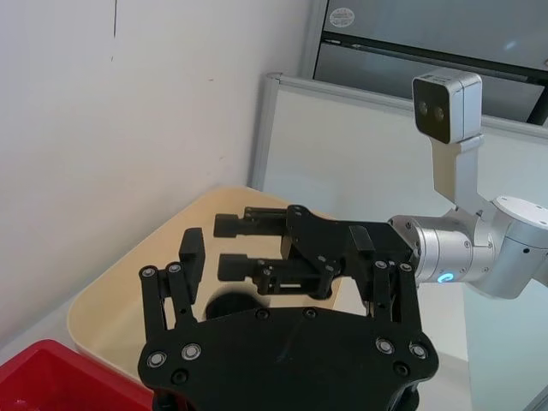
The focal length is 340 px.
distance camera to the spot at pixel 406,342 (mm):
107
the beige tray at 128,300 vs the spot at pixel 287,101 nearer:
beige tray at 128,300
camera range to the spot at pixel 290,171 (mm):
733
